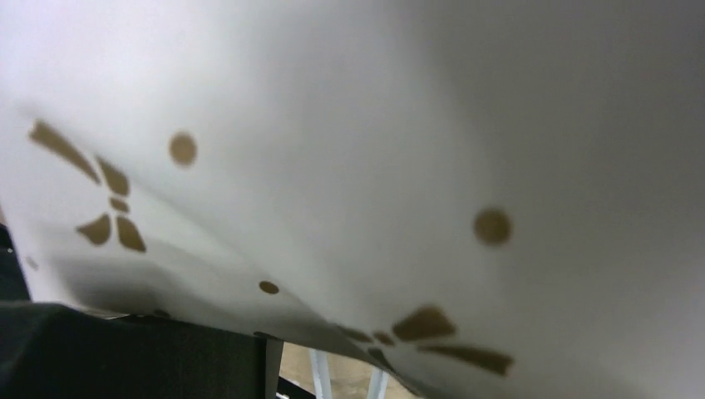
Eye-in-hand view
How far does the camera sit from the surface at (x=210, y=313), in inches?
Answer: Looks like 2.7 in.
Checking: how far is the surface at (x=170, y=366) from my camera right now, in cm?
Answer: Around 5.5 cm.
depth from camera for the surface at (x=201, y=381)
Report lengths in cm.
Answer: Around 6.3 cm.
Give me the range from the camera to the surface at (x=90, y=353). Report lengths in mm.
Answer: That's 40 mm.
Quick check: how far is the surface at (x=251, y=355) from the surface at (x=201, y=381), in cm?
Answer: 2.4 cm or so.
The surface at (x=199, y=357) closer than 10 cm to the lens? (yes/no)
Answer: Yes
